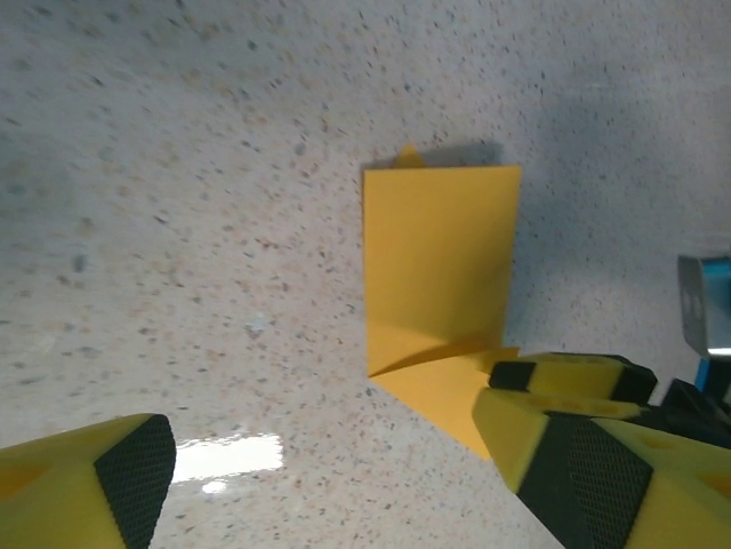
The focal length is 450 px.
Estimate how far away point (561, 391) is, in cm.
22.7
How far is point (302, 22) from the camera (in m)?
0.164
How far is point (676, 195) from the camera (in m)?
0.428
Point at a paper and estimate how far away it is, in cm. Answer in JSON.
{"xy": [438, 223], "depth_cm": 22.4}
